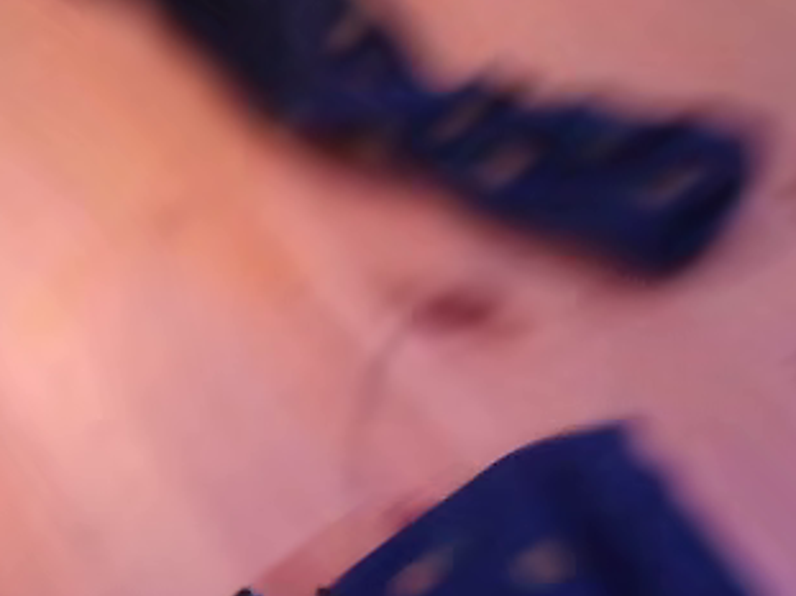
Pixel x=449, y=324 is 0 mm above the table.
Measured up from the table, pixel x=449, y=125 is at 27 mm.
